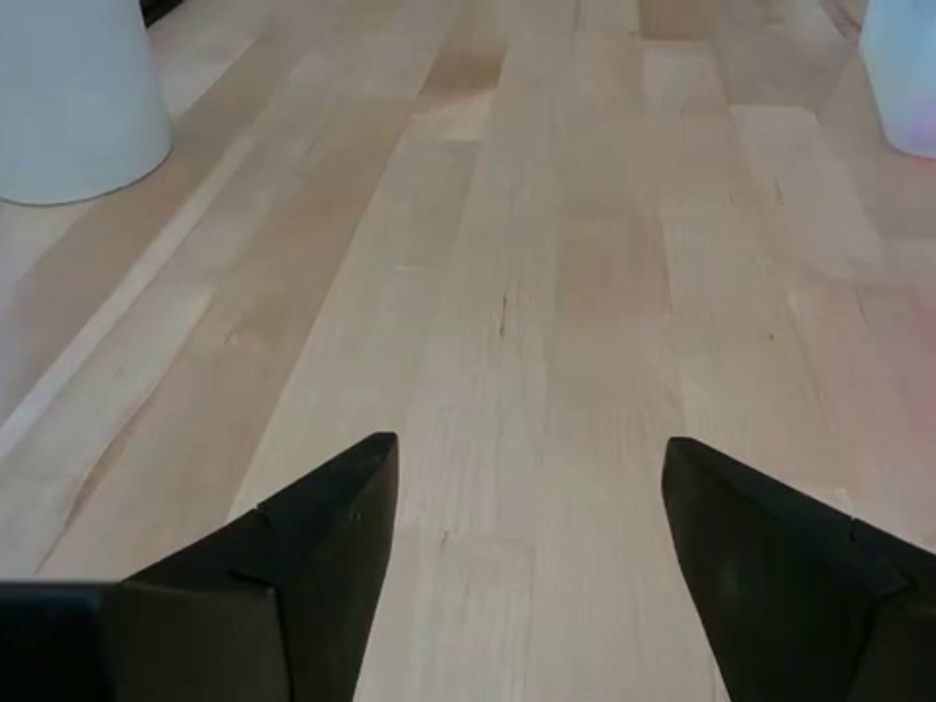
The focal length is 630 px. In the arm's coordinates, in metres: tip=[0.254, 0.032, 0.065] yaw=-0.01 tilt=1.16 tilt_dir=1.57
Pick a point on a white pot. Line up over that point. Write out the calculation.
White pot: pixel (24, 75)
Spot straight below the gripper: (522, 649)
Gap right in the image ~ -0.208 m
Gap up in the image ~ 0.214 m
Image right, in the arm's axes = (cos(yaw), sin(yaw)) = (cos(-0.01), sin(-0.01)) = (1.000, -0.010)
Image up, in the arm's axes = (-sin(yaw), cos(yaw)) = (0.010, 1.000)
Move = gap right * image right + gap up * image up = -0.208 * (1.000, -0.010) + 0.214 * (0.010, 1.000) = (-0.206, 0.216) m
New position = tip + move = (0.254, 0.032) + (-0.206, 0.216) = (0.048, 0.248) m
Length of the move = sqrt((-0.206)**2 + 0.216**2) = 0.298 m
Lined up before moving (within 0.02 m)? 0.298 >= 0.02, so no
